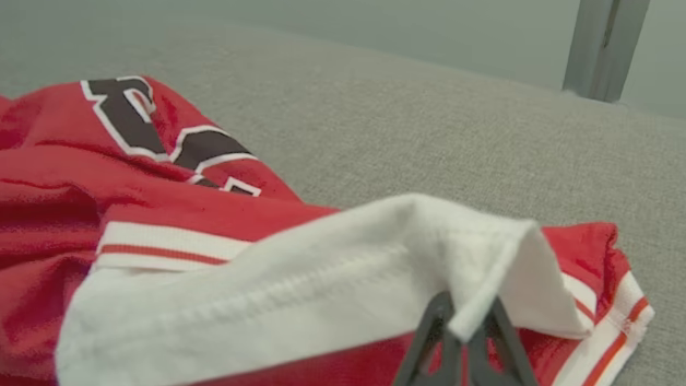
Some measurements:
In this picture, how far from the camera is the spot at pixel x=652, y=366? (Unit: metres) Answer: 0.18
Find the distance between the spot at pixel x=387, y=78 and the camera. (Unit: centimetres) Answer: 39
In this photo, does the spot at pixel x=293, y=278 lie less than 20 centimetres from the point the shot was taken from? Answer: Yes
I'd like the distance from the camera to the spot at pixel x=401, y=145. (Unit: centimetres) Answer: 30
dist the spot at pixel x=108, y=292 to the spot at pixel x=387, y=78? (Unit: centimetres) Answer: 27
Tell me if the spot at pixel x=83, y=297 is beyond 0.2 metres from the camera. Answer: No
